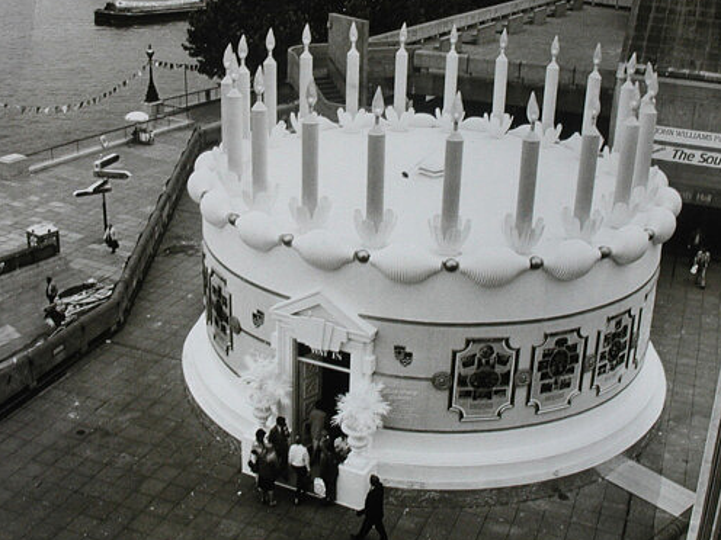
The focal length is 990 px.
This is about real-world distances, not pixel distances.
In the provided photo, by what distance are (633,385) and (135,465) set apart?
10.6 metres

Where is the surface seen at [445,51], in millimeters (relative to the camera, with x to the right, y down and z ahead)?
(3712, -9549, 42998)

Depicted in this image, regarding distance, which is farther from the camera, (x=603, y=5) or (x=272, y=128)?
(x=603, y=5)

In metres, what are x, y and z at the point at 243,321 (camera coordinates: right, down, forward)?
(-2.43, 1.07, 20.51)

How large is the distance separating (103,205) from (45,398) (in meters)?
11.6

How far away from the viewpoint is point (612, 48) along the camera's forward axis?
4588 centimetres

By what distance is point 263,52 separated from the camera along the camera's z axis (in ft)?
190

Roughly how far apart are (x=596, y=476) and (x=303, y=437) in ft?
19.2

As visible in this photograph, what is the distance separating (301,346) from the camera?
63.7 feet

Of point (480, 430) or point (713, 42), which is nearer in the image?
point (480, 430)

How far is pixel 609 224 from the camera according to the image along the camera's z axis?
19.9 m

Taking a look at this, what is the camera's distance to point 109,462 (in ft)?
63.5

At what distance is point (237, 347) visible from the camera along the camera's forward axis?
20902mm

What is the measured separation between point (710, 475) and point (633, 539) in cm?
414

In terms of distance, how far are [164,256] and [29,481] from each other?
12210 mm

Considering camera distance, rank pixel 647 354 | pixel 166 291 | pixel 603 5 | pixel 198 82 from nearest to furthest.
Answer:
pixel 647 354 → pixel 166 291 → pixel 603 5 → pixel 198 82

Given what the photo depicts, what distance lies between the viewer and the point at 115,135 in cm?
4645

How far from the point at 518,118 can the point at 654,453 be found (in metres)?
22.4

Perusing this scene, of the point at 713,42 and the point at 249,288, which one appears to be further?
the point at 713,42

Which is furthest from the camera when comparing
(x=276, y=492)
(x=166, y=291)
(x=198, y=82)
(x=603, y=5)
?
(x=198, y=82)

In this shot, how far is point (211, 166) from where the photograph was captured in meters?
23.0

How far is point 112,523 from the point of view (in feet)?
57.5

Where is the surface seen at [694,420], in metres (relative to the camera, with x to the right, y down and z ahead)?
(7.36, 3.32, 21.66)
